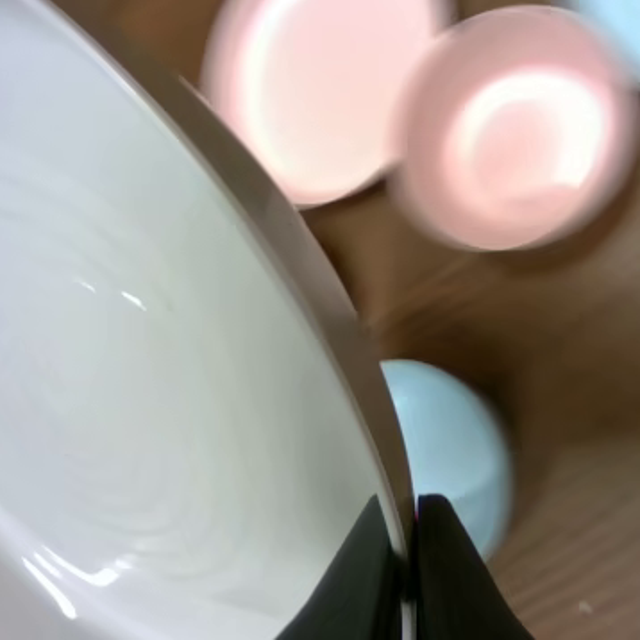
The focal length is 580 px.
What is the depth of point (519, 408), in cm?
32.4
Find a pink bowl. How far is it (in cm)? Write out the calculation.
Position in the image: (517, 133)
Opposite edges: (401, 114), (633, 143)
Apparent span = sqrt((633 - 401)^2 + (143 - 114)^2) = 234 px
True span ≈ 12.4 cm
Depth = focal length * true span / apparent span = 580 * 12.4 / 234 = 30.7 cm
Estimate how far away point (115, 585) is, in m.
0.161
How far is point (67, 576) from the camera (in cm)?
16.6
